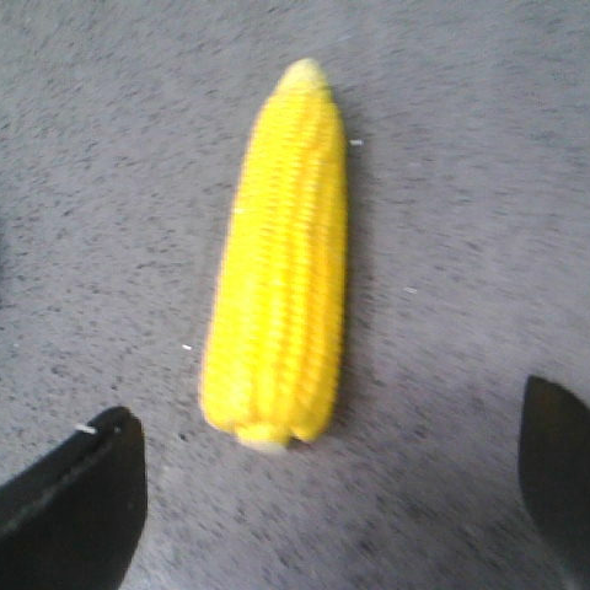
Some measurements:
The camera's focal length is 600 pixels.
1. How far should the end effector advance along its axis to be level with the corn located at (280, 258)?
around 0.122 m
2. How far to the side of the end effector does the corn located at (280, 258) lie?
left: 0.021 m
